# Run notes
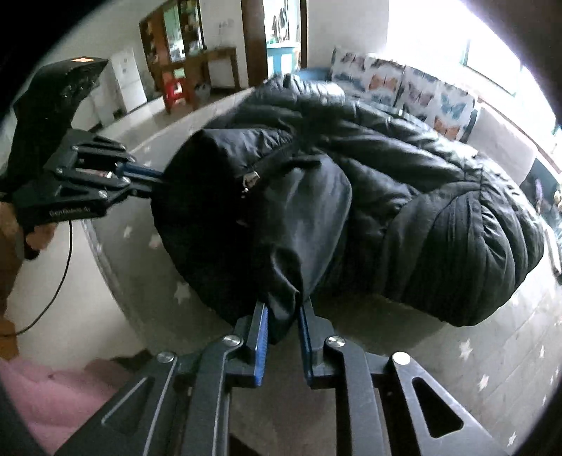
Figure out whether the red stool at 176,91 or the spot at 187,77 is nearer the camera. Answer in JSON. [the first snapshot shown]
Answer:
{"value": "spot at 187,77"}
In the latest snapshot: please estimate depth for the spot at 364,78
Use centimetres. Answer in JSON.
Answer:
{"value_cm": 117.6}
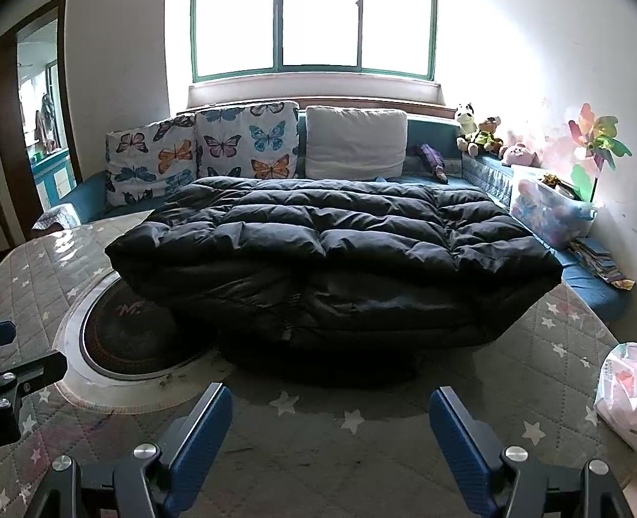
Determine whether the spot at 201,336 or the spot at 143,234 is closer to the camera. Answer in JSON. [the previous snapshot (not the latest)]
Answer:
{"value": "spot at 201,336"}
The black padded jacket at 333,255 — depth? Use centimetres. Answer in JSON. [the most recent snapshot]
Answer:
{"value_cm": 20.5}
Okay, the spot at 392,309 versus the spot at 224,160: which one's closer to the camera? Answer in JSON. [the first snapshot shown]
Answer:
{"value": "spot at 224,160"}
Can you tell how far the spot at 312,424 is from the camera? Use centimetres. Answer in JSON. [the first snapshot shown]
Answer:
{"value_cm": 14.0}
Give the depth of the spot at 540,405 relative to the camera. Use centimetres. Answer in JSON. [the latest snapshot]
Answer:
{"value_cm": 18.1}
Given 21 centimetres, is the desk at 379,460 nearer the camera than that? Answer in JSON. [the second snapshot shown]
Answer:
{"value": true}
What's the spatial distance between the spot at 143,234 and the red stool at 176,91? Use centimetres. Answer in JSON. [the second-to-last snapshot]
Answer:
{"value_cm": 299.7}
